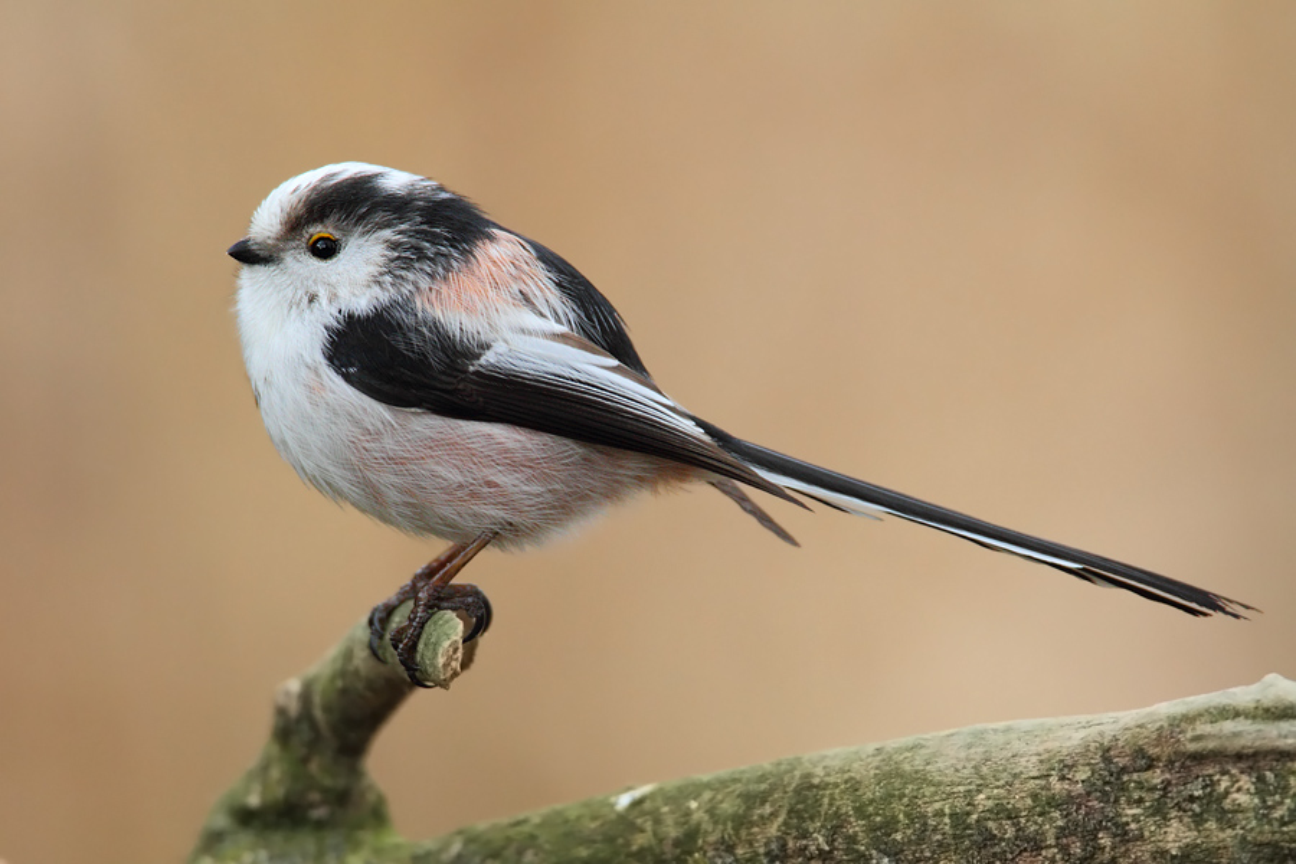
Determine whether the bird @ (501,393) is narrower than 0.031m. Answer yes or no.

no

Please tell me how long the bird @ (501,393) is. In metres, please.

0.138m

How far into the scene is the bird @ (501,393), counting from the camera? In metres, please.

0.208m

